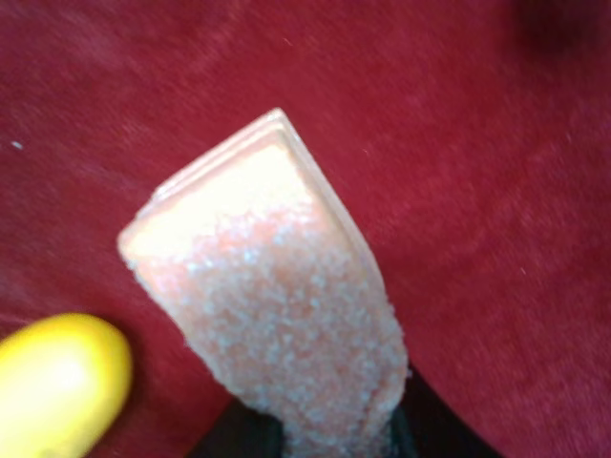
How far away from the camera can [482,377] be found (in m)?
0.297

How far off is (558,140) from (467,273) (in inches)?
2.77

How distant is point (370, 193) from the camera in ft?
0.813

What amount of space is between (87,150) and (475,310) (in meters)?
0.189

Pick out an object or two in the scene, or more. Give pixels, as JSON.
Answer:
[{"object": "block", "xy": [272, 287]}]

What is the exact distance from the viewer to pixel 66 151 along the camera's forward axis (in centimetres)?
22.5

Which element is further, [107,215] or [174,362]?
[174,362]

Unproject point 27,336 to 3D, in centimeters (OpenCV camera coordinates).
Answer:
(-10.3, 3.9, 21.5)

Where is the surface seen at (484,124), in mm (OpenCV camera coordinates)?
(76, -45, 243)

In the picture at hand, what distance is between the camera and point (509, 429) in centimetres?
31.4

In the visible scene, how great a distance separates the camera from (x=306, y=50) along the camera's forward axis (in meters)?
0.221

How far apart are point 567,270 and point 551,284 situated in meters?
0.010

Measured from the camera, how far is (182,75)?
0.718 ft

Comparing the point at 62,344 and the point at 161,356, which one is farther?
the point at 161,356

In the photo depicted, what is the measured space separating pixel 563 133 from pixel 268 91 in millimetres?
128

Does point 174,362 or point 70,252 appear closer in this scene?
point 70,252

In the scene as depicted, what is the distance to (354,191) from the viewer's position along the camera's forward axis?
9.70 inches

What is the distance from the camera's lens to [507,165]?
0.252m
